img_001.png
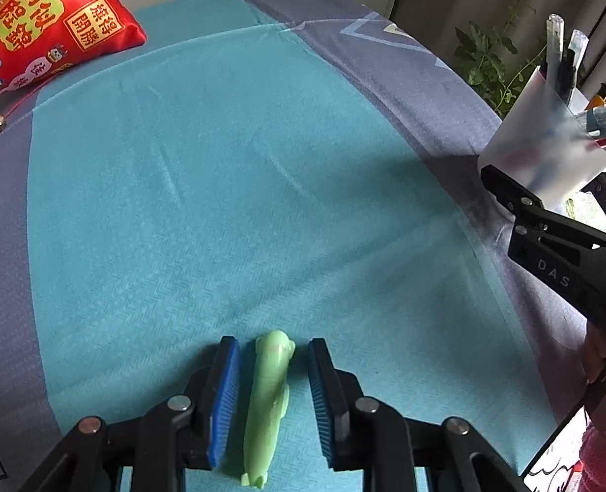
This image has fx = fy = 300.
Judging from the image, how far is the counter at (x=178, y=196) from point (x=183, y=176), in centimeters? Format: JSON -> {"value_cm": 1.4}
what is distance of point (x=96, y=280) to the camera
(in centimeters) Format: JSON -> {"value_cm": 12.2}
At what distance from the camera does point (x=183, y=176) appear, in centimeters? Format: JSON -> {"value_cm": 15.3}
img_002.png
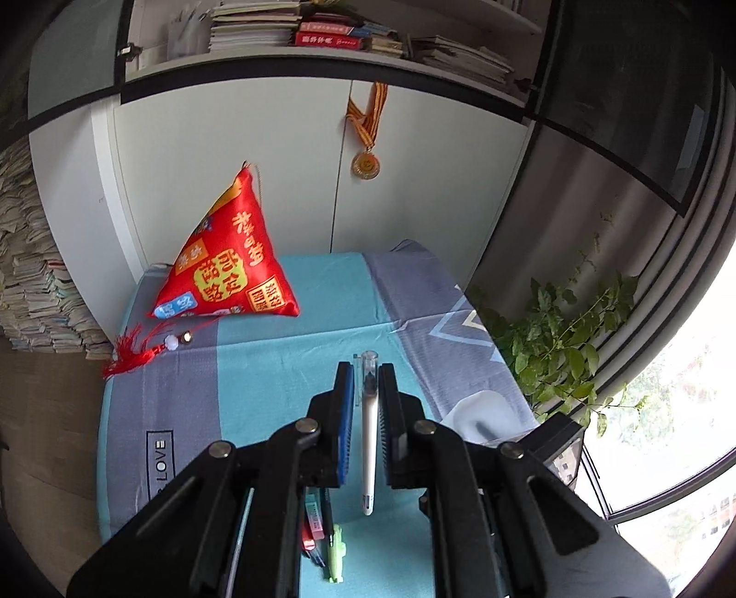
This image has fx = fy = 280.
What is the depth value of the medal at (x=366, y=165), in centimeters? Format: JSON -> {"value_cm": 57.7}
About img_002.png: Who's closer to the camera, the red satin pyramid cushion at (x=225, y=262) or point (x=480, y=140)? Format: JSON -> {"value": "red satin pyramid cushion at (x=225, y=262)"}
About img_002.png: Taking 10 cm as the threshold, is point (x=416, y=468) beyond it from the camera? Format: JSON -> {"value": false}
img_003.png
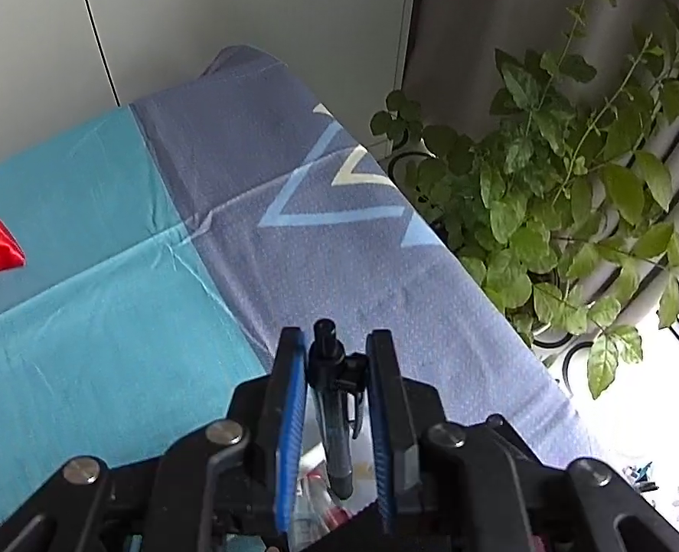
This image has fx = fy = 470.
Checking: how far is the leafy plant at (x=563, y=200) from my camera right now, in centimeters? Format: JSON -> {"value_cm": 53.9}
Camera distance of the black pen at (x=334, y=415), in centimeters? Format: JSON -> {"value_cm": 12.8}
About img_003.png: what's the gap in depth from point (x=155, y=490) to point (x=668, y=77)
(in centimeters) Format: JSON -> {"value_cm": 37.0}
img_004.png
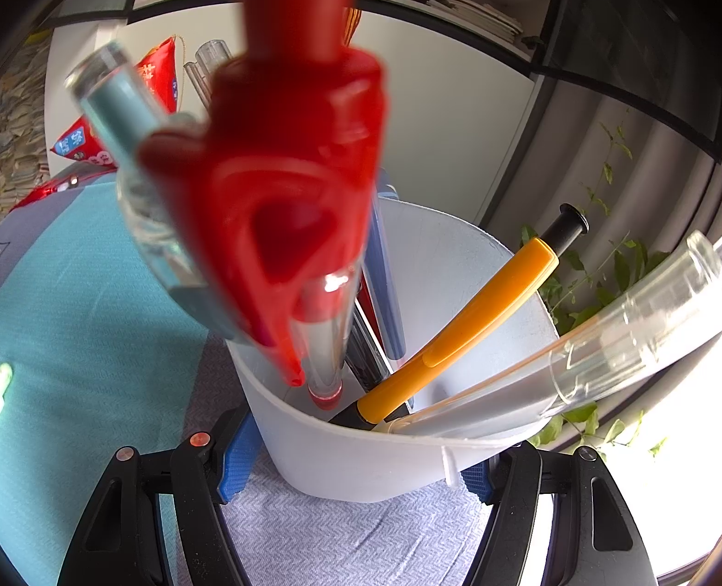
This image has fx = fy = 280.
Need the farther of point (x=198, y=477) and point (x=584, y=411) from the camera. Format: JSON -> {"value": "point (x=584, y=411)"}
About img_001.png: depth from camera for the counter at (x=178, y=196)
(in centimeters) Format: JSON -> {"value_cm": 14.8}
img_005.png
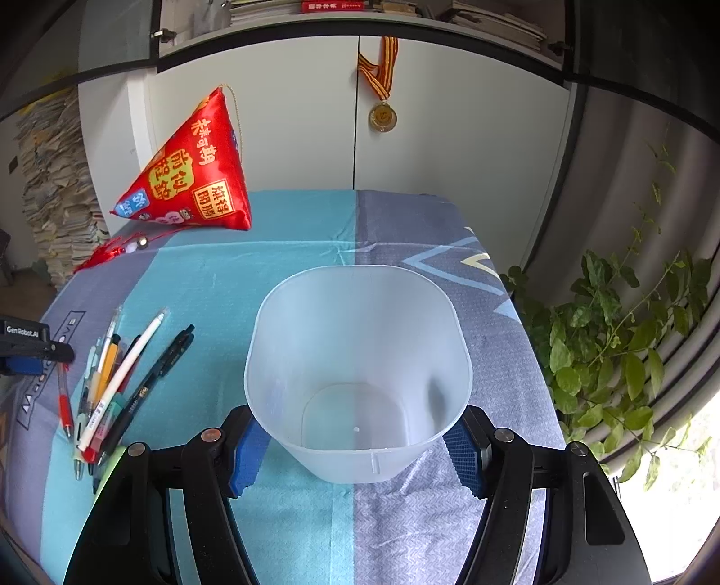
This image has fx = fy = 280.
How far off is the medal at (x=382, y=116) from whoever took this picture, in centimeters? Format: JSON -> {"value_cm": 47.3}
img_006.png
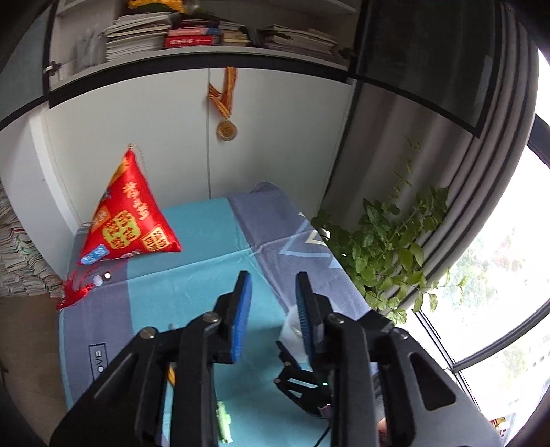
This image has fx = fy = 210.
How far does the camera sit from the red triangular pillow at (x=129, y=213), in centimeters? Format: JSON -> {"value_cm": 28.0}
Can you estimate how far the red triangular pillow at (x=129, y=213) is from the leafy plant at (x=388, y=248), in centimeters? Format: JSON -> {"value_cm": 64.5}
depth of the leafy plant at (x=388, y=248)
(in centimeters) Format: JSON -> {"value_cm": 56.5}
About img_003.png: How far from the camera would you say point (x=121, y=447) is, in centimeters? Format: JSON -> {"value_cm": 24.8}
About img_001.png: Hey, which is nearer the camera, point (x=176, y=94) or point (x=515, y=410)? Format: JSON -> {"value": "point (x=515, y=410)"}
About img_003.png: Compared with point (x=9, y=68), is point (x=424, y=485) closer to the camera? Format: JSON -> {"value": true}
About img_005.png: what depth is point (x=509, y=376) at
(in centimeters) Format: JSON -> {"value_cm": 18.1}
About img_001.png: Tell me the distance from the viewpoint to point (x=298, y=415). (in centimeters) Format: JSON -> {"value_cm": 11.1}
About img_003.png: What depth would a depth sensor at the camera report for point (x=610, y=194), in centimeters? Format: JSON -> {"value_cm": 50.1}
